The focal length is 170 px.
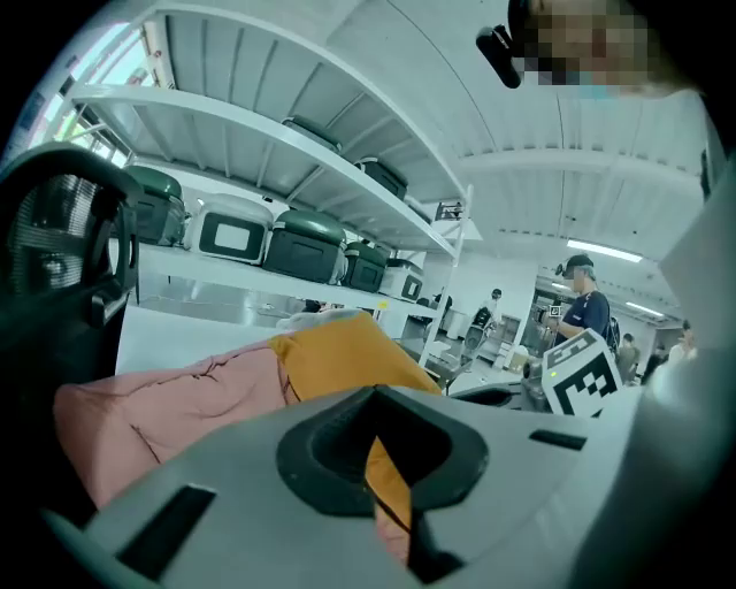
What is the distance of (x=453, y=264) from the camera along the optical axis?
1.096 m

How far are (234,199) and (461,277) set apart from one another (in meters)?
4.940

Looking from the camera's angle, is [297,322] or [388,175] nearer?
[388,175]

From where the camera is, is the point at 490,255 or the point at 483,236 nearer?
the point at 483,236

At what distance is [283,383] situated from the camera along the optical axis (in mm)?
435

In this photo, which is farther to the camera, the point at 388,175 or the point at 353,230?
the point at 353,230

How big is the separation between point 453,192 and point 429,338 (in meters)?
1.028

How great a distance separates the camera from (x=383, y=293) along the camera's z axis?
1081 mm

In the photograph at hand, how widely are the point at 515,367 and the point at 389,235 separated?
439.5 centimetres

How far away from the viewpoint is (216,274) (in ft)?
1.176

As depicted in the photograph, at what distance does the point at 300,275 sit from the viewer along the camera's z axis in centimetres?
62.4

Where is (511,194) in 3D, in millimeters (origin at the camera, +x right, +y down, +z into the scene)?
(2019, -1459, 1853)

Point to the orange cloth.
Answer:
(334, 357)

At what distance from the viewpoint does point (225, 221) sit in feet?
1.618

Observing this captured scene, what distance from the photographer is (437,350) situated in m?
1.362

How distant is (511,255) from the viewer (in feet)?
11.759

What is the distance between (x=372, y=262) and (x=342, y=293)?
0.378 metres

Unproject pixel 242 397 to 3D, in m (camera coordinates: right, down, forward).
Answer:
(-0.279, 0.221, 0.296)
